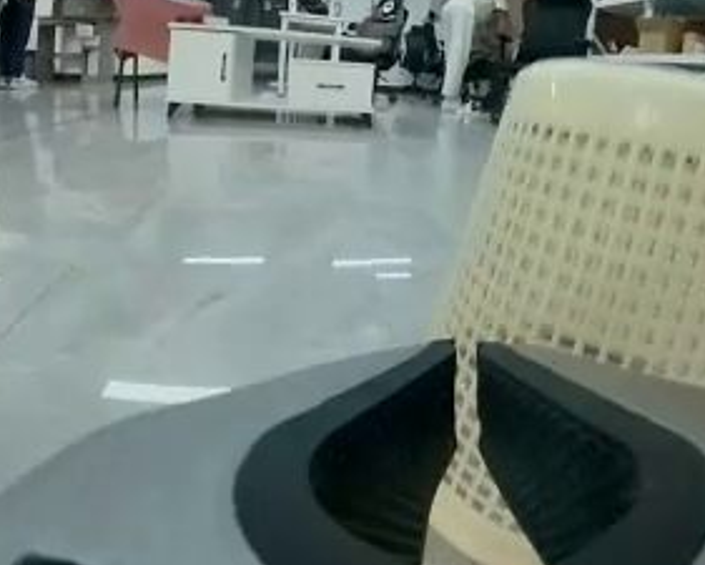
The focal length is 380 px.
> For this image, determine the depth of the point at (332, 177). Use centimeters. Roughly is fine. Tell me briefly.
The z-distance from the camera to the point at (332, 177) is 96 cm.
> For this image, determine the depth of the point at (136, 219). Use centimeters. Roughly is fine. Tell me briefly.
The z-distance from the camera to the point at (136, 219) is 66 cm.
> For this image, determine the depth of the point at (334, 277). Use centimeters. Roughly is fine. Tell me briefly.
The z-distance from the camera to the point at (334, 277) is 52 cm.
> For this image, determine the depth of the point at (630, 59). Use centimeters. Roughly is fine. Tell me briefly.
The z-distance from the camera to the point at (630, 59) is 164 cm.
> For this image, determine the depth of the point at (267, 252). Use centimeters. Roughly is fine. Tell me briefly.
The z-distance from the camera to the point at (267, 252) is 58 cm.
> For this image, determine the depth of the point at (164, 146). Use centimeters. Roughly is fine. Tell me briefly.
The z-distance from the camera to the point at (164, 146) is 119 cm.
